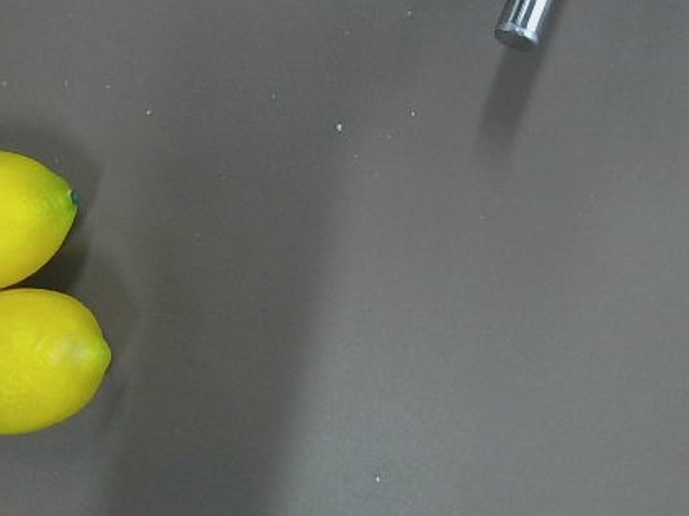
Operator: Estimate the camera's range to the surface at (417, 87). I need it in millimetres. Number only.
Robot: 369
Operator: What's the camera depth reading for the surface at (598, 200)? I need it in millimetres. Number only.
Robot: 363
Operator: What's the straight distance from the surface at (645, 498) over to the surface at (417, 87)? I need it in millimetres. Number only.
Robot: 230
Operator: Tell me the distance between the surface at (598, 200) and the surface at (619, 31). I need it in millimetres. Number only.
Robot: 83
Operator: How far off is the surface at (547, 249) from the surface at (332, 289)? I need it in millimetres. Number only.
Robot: 108
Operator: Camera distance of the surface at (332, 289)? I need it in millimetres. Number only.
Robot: 380
